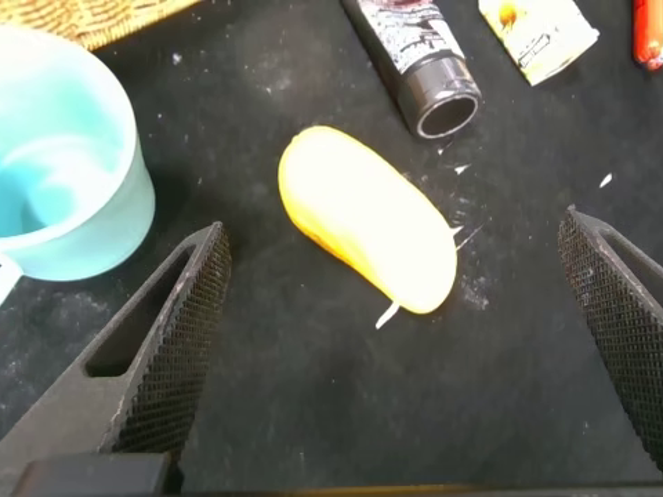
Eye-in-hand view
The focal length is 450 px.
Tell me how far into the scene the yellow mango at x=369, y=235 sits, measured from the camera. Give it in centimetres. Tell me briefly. The yellow mango at x=369, y=235 sits 22.9 cm from the camera.
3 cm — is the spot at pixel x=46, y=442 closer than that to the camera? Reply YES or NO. NO.
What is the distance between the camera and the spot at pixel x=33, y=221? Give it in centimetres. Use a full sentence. The spot at pixel x=33, y=221 is at a depth of 23.3 cm.
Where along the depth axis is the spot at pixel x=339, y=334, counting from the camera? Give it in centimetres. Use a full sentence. Seen from the camera, the spot at pixel x=339, y=334 lies at a depth of 25.5 cm.
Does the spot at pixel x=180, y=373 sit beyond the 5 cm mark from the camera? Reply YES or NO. YES.
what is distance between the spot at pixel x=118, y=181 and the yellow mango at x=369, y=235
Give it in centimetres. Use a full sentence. The distance separating the spot at pixel x=118, y=181 and the yellow mango at x=369, y=235 is roughly 11.9 cm.
